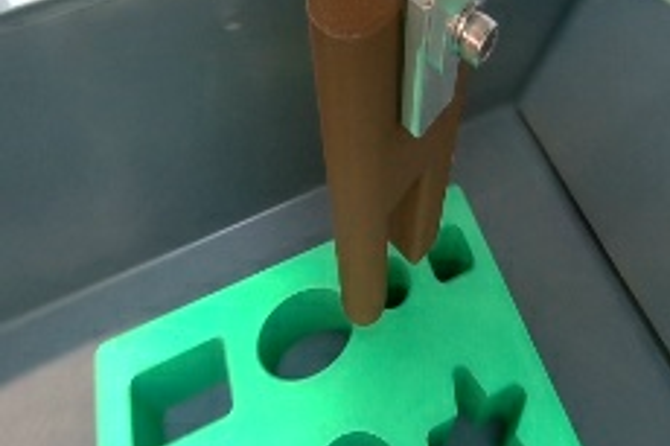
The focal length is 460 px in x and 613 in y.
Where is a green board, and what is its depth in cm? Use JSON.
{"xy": [452, 342], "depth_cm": 25.1}
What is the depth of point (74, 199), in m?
0.288
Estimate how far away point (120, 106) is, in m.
0.274
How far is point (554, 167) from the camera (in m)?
0.358
